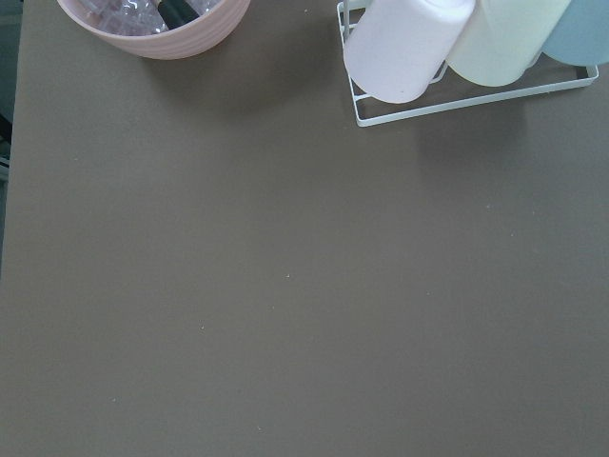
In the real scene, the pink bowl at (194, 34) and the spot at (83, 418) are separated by 37.4 centimeters, point to point.
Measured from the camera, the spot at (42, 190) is 46.9 centimeters away.
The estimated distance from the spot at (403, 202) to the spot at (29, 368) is 40.4 centimeters.
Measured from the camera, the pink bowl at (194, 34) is 39.3 centimeters away.
